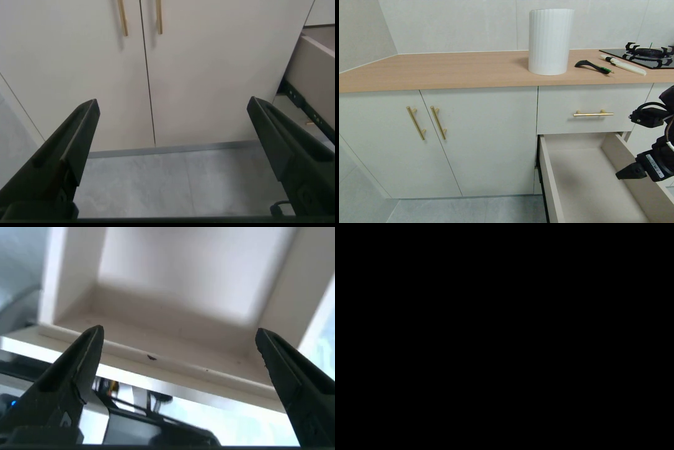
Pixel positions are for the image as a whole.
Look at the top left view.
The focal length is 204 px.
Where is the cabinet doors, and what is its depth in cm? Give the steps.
Location: (210, 62)
Edge pixels: (148, 73), (283, 73)
Size in the image = 283 − 148 = 135 px
Real size ≈ 40.0 cm
Depth = focal length × real size / size in the image = 204 × 40.0 / 135 = 60.4 cm
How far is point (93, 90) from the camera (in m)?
0.590
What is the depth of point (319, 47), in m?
0.492
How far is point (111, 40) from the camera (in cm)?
49.7
